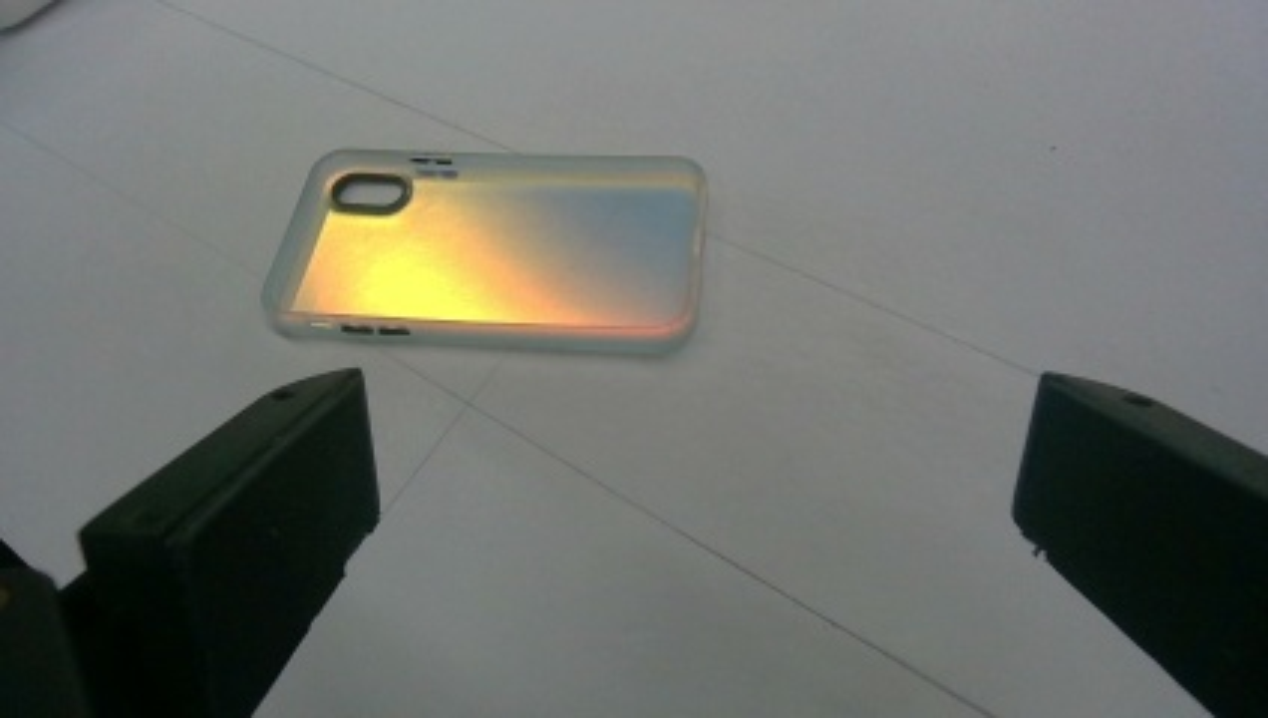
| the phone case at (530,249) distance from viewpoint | 22.9 cm |
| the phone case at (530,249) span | 15.5 cm |
